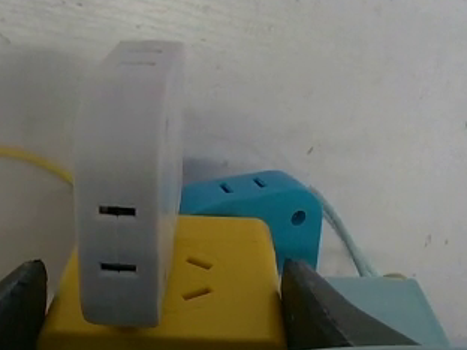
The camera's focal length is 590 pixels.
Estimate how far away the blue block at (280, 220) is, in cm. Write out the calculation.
True size ≈ 4.6 cm
Endpoints: (213, 181), (320, 244)
Size in pixels = √((320 - 213)² + (244 - 181)²) = 124 px
Depth = focal length · true size / size in pixels = 590 · 4.6 / 124 = 21.9 cm
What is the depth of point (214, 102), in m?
0.239
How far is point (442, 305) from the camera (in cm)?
33.6
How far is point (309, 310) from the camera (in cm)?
11.7
